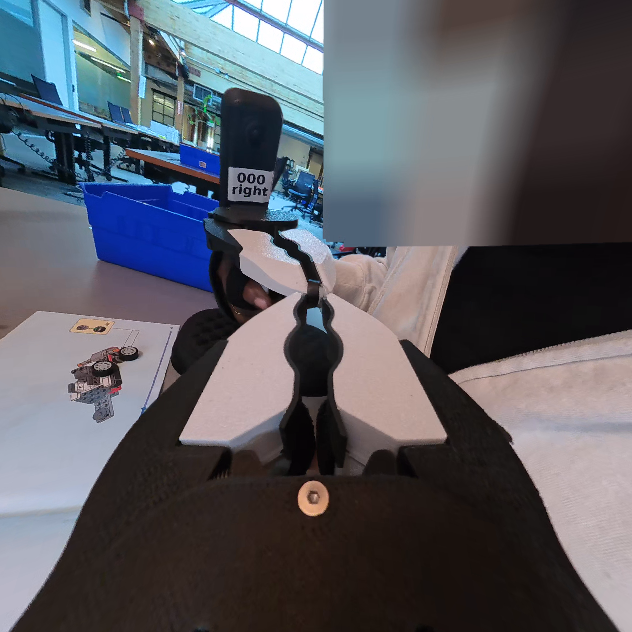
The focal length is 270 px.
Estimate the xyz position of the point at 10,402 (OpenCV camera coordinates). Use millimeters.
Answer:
(-205, 58, 178)

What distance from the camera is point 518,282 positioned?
0.20 meters

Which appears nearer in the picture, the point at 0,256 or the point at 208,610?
the point at 208,610

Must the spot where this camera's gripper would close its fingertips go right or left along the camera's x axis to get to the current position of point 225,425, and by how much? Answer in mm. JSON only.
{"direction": "left", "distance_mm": 22}

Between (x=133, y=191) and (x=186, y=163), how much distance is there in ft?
5.11

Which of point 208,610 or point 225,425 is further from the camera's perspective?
point 225,425

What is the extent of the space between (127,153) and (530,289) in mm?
1899

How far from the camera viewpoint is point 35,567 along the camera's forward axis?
118mm

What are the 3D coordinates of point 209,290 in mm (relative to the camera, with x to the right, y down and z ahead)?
(-162, -38, 404)

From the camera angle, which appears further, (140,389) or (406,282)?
(406,282)

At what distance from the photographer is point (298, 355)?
11.50 inches

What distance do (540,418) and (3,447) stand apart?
0.32 m

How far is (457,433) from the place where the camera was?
0.07 metres

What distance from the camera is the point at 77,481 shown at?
15.1 cm

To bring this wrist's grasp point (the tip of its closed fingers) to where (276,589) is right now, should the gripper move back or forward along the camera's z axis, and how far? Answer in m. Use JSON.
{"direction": "back", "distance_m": 0.104}

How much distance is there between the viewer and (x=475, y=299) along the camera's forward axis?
0.735ft

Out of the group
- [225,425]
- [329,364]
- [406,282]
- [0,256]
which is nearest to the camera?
[225,425]

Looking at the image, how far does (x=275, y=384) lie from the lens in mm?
78

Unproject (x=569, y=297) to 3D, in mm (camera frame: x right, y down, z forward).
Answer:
(171, -13, 178)

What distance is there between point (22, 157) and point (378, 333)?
500.2cm

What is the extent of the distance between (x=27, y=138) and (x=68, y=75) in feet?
9.19

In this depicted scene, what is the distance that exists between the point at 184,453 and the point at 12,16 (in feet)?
23.78

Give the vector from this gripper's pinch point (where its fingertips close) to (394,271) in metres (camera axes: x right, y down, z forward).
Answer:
(0.083, -0.037, 0.132)

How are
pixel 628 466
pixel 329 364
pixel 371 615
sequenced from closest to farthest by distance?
pixel 371 615
pixel 628 466
pixel 329 364

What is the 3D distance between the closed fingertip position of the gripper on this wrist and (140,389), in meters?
0.17

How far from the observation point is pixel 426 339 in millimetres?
235

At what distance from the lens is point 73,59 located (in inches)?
186.15
